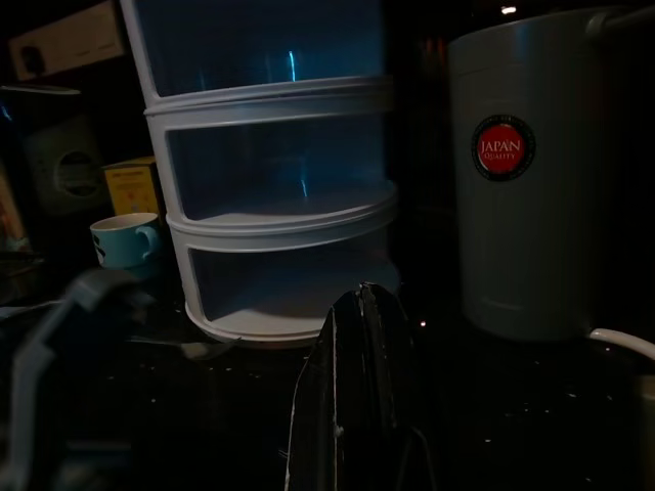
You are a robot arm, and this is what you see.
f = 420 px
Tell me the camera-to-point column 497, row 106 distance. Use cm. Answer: 29.7 cm.
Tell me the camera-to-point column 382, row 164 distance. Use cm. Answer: 46.3 cm.
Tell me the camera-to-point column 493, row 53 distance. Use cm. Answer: 29.0 cm.
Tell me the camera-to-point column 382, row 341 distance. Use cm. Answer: 8.1 cm.
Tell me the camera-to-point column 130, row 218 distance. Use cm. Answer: 57.6 cm.
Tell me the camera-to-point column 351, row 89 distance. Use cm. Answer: 31.9 cm.
